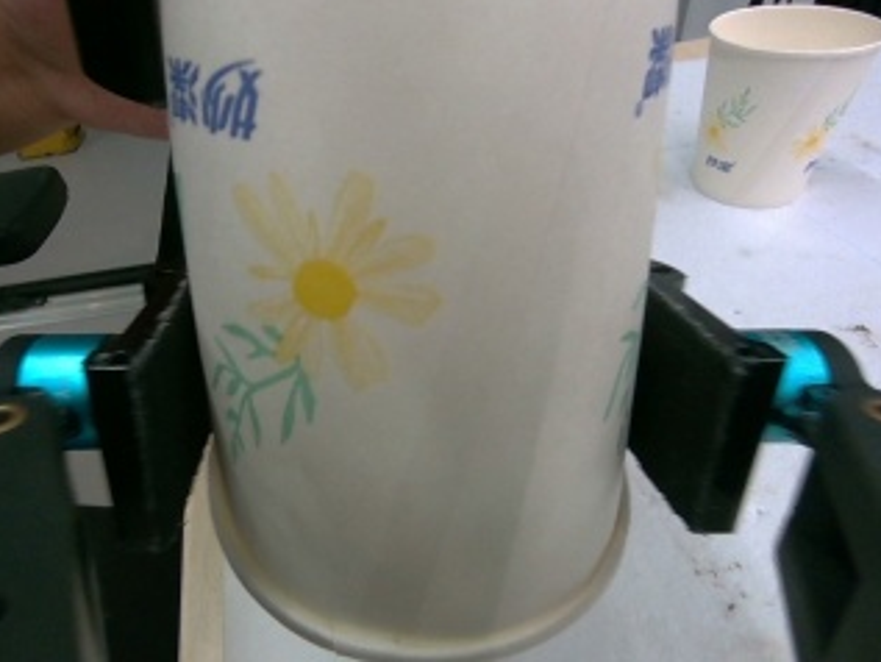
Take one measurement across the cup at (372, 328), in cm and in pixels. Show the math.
Real span ≈ 6.0 cm
Opposite edges: (198, 328), (640, 328)
Span in pixels = 640 - 198 = 442 px
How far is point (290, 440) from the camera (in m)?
0.079
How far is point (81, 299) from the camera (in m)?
1.500
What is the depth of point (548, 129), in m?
0.061
